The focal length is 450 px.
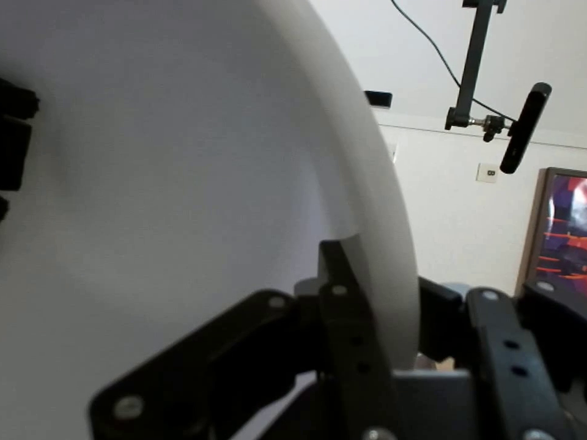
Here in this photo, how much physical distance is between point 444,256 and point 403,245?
4.980ft

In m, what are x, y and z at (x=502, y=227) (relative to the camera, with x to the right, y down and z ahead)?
(0.684, 0.023, 1.528)

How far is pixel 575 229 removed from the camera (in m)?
1.47

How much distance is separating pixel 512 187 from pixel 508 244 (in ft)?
0.61

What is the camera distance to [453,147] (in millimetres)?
1540

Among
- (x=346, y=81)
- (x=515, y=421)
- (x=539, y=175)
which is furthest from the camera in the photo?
(x=539, y=175)

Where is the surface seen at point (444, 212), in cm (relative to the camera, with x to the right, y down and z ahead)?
(50.6, -2.6, 155.0)

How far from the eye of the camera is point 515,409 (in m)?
0.08

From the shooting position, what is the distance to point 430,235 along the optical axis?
155.9 cm

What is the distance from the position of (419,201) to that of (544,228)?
386mm

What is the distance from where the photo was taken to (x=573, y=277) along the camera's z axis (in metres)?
1.48

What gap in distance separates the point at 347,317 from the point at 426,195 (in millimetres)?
1521

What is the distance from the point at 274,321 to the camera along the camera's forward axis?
4.35 inches

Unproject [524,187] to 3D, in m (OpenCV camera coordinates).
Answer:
(0.748, -0.104, 1.513)

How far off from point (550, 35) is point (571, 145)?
1.214ft

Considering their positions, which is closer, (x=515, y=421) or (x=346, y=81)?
(x=515, y=421)

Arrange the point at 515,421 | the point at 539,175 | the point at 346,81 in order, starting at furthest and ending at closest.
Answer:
the point at 539,175
the point at 346,81
the point at 515,421

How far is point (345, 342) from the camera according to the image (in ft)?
0.31

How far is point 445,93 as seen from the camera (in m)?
1.67

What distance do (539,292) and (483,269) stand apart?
1.54 m

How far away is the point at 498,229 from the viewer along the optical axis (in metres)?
1.53

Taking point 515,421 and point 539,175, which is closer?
point 515,421

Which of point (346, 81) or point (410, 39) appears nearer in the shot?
point (346, 81)
